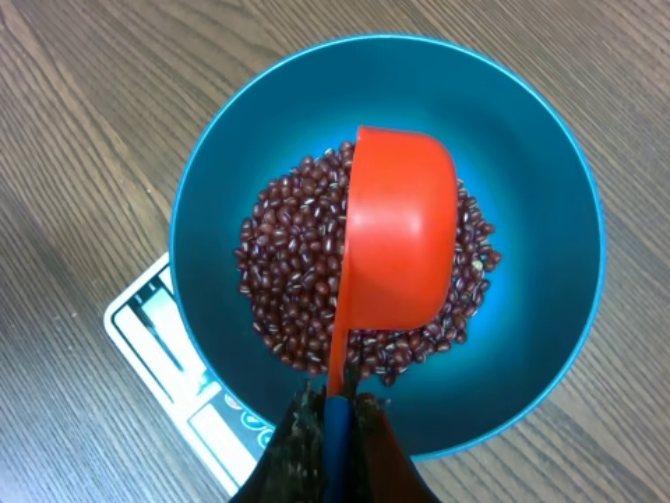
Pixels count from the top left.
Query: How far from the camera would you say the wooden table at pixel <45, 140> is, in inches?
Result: 11.8
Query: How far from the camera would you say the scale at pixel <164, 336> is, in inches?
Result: 10.2
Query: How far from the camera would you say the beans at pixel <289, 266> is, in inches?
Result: 8.5
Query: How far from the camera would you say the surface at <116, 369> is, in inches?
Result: 10.8
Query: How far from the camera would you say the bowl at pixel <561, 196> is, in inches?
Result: 7.3
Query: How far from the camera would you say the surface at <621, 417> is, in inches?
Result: 10.1
